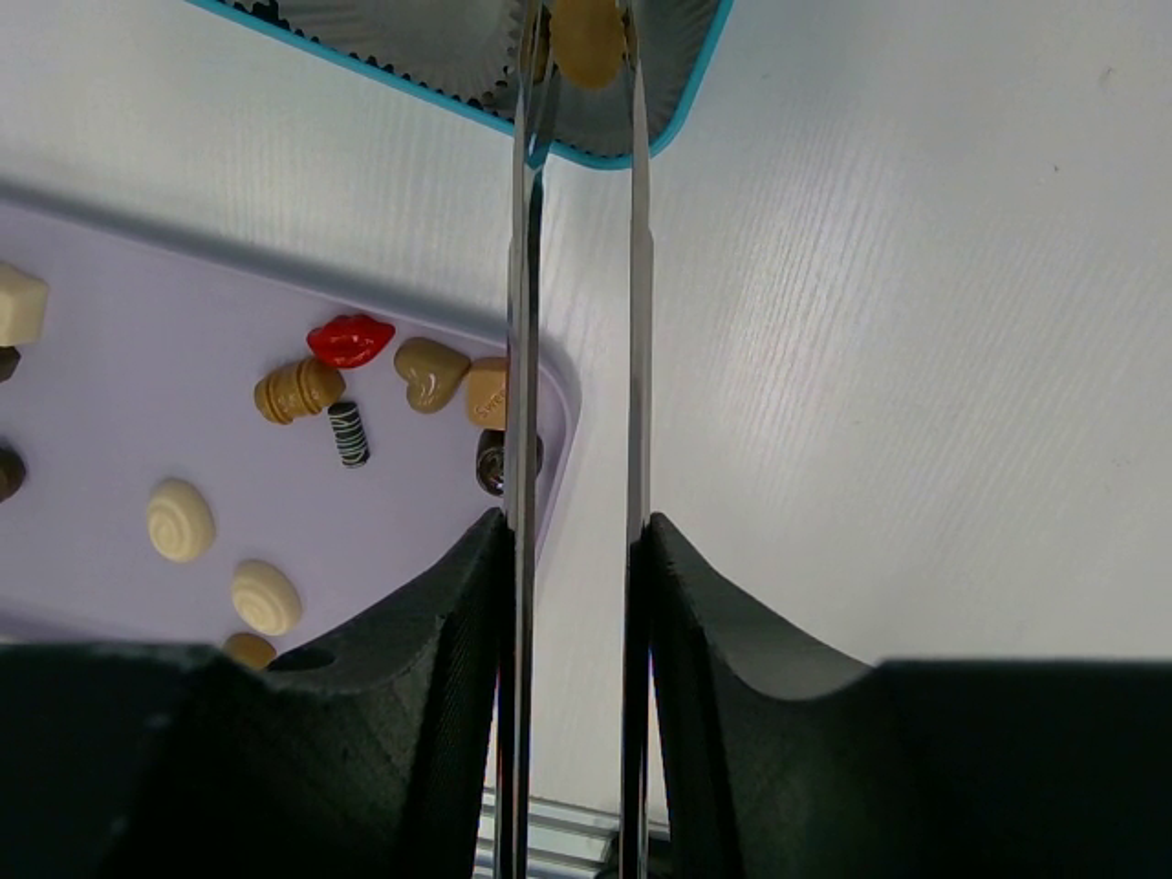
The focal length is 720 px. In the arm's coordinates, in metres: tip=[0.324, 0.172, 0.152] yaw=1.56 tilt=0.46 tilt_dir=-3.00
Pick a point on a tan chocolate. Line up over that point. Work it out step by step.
Tan chocolate: pixel (306, 385)
Spot straight below the gripper: (608, 341)
Error right in the picture ≈ -0.114 m
Error up in the picture ≈ -0.016 m
Picture right, in the arm's axes = (cos(yaw), sin(yaw)) = (cos(1.56), sin(1.56)) = (0.011, 1.000)
Picture up, in the arm's axes = (-sin(yaw), cos(yaw)) = (-1.000, 0.011)
Move = error right × picture right + error up × picture up = -0.114 × (0.011, 1.000) + (-0.016) × (-1.000, 0.011) = (0.015, -0.114) m
Goal = tip + move = (0.324, 0.172) + (0.015, -0.114) = (0.339, 0.058) m
Length of the move = √(0.015² + (-0.114)²) = 0.115 m
Lined up before the move (within 0.02 m)? 0.115 ≥ 0.02, so no
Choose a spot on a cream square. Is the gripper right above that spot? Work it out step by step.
Cream square: pixel (22, 293)
Spot straight below the gripper: (608, 341)
Error right in the picture ≈ -0.219 m
Error up in the picture ≈ 0.017 m
Picture right, in the arm's axes = (cos(yaw), sin(yaw)) = (cos(1.56), sin(1.56)) = (0.011, 1.000)
Picture up, in the arm's axes = (-sin(yaw), cos(yaw)) = (-1.000, 0.011)
Move = error right × picture right + error up × picture up = -0.219 × (0.011, 1.000) + 0.017 × (-1.000, 0.011) = (-0.019, -0.219) m
Goal = tip + move = (0.324, 0.172) + (-0.019, -0.219) = (0.305, -0.047) m
Length of the move = √((-0.019)² + (-0.219)²) = 0.220 m
Lined up (within 0.02 m)? 0.220 ≥ 0.02, so no
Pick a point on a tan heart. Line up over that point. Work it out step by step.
Tan heart: pixel (433, 370)
Spot straight below the gripper: (608, 341)
Error right in the picture ≈ -0.065 m
Error up in the picture ≈ -0.010 m
Picture right, in the arm's axes = (cos(yaw), sin(yaw)) = (cos(1.56), sin(1.56)) = (0.011, 1.000)
Picture up, in the arm's axes = (-sin(yaw), cos(yaw)) = (-1.000, 0.011)
Move = error right × picture right + error up × picture up = -0.065 × (0.011, 1.000) + (-0.010) × (-1.000, 0.011) = (0.009, -0.065) m
Goal = tip + move = (0.324, 0.172) + (0.009, -0.065) = (0.333, 0.107) m
Length of the move = √(0.009² + (-0.065)²) = 0.066 m
Lined up before the move (within 0.02 m)? 0.066 ≥ 0.02, so no
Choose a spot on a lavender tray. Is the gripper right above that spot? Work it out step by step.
Lavender tray: pixel (129, 398)
Spot straight below the gripper: (608, 341)
Error right in the picture ≈ -0.198 m
Error up in the picture ≈ -0.029 m
Picture right, in the arm's axes = (cos(yaw), sin(yaw)) = (cos(1.56), sin(1.56)) = (0.011, 1.000)
Picture up, in the arm's axes = (-sin(yaw), cos(yaw)) = (-1.000, 0.011)
Move = error right × picture right + error up × picture up = -0.198 × (0.011, 1.000) + (-0.029) × (-1.000, 0.011) = (0.027, -0.198) m
Goal = tip + move = (0.324, 0.172) + (0.027, -0.198) = (0.351, -0.026) m
Length of the move = √(0.027² + (-0.198)²) = 0.200 m
Lined up (within 0.02 m)? 0.200 ≥ 0.02, so no
